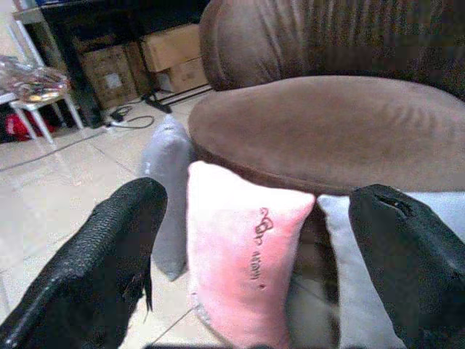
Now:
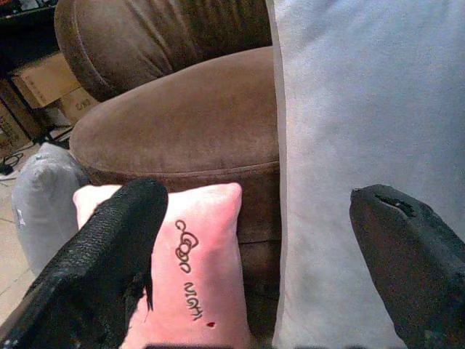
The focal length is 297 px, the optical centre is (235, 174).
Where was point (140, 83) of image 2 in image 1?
[250, 83]
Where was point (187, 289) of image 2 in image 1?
[254, 256]
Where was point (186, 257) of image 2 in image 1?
[261, 234]
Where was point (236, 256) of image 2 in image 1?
[295, 246]
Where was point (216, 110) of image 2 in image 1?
[311, 134]
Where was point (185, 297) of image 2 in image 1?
[251, 261]
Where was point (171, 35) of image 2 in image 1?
[287, 47]
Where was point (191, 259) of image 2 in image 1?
[264, 237]
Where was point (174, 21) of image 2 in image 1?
[294, 36]
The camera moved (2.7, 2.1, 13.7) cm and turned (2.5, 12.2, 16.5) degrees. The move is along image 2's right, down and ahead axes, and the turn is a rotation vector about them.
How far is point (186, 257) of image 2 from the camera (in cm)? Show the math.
In image 1: (261, 234)
Lens distortion: small
Corrected for the turn = (261, 234) rotated by (-2.5, -12.2, -16.5) degrees = (216, 246)
Shift in x = 216 − 186 = 30 px
Pixels from centre = 216 − 235 = -19 px
Depth = (focal length × move right − pixels from centre × move ahead) ÷ shift = (297 × 2.7 − (-19) × 13.7) ÷ 30 = (801.9 − (-260.3)) ÷ 30 = 1062.2 ÷ 30 = 35.4 cm
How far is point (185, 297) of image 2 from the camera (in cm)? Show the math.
In image 1: (251, 261)
Lens distortion: small
Corrected for the turn = (251, 261) rotated by (-2.5, -12.2, -16.5) degrees = (215, 276)
Shift in x = 215 − 185 = 30 px
Pixels from centre = 215 − 235 = -20 px
Depth = (focal length × move right − pixels from centre × move ahead) ÷ shift = (297 × 2.7 − (-20) × 13.7) ÷ 30 = (801.9 − (-274)) ÷ 30 = 1075.9 ÷ 30 = 35.9 cm
